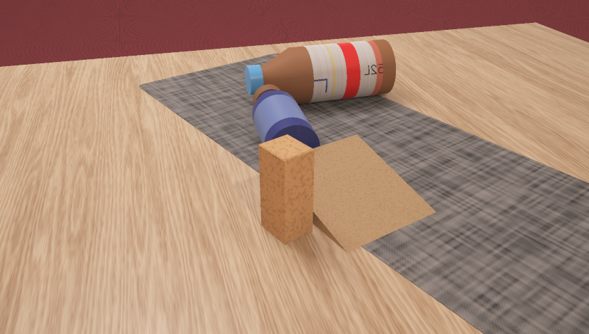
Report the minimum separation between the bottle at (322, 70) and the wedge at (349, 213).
109mm
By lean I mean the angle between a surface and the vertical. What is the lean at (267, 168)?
0 degrees
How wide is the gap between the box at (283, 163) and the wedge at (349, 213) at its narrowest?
6mm
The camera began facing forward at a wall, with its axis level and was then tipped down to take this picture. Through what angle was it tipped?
30 degrees
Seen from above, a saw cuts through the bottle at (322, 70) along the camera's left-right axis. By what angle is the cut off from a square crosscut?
73 degrees
